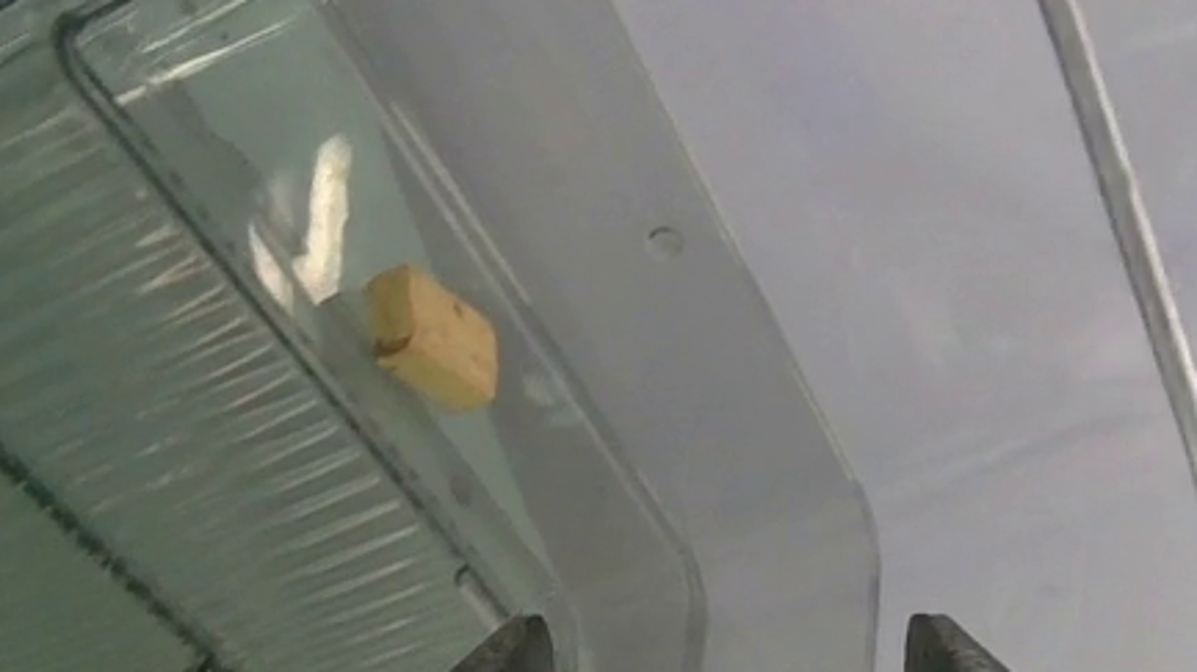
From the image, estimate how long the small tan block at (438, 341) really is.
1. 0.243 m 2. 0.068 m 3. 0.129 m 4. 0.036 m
4.
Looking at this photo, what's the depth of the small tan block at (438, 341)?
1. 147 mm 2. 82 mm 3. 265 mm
3.
